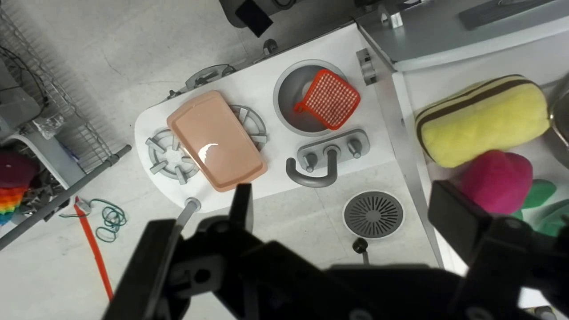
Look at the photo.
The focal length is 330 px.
From where the camera sits, does the sink at pixel [288, 106] lie nearer than the spot at [128, 107]?
=> yes
Is the pink tray at pixel [218, 140] nearer the camera than the spot at [486, 70], or is it the reverse?
=> the spot at [486, 70]
How far do you reckon the pink tray at pixel [218, 140] is from the sink at pixel [288, 106]?
=> 17.5cm
Please give distance of the grey faucet at pixel [330, 167] from the spot at [15, 98].
=> 112.8cm
What's the camera's distance to the grey faucet at pixel [330, 167]?
=> 64.7cm
Work out how far the spot at [386, 178] is from the red checked mitt at pixel [330, 100].
=> 71.3cm
Depth check: is the spot at [379, 34] in front of the red checked mitt at pixel [330, 100] from the camera's point of view?
=> yes
